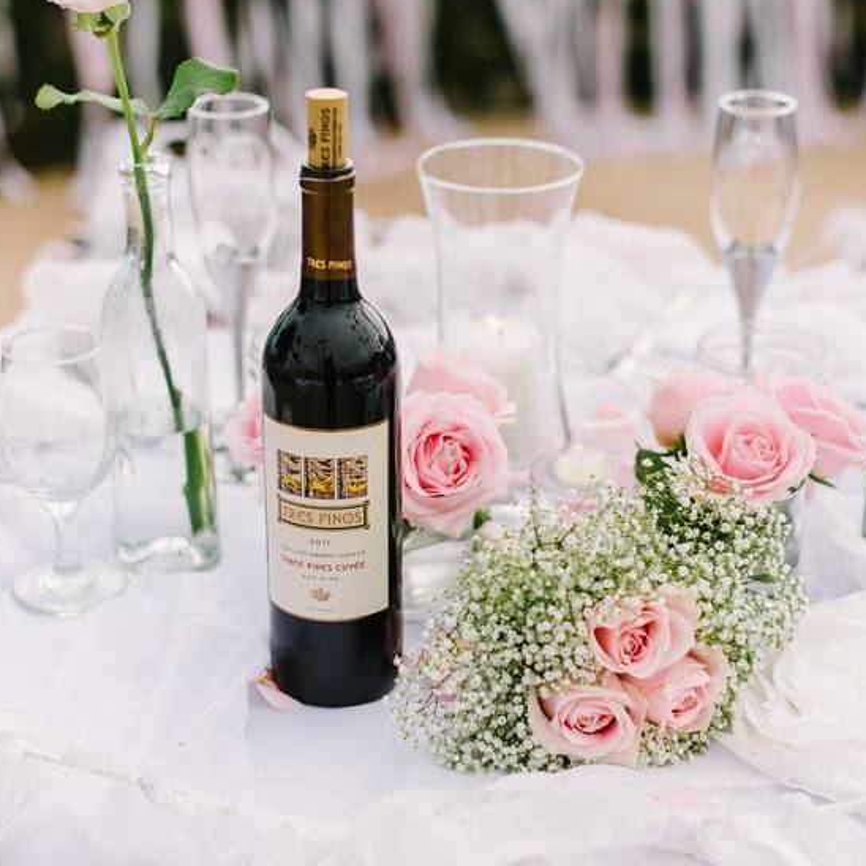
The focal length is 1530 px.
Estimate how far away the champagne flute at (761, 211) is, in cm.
141.1
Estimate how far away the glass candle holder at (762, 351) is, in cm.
129.8
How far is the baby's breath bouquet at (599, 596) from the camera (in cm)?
99.9
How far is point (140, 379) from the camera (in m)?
1.23
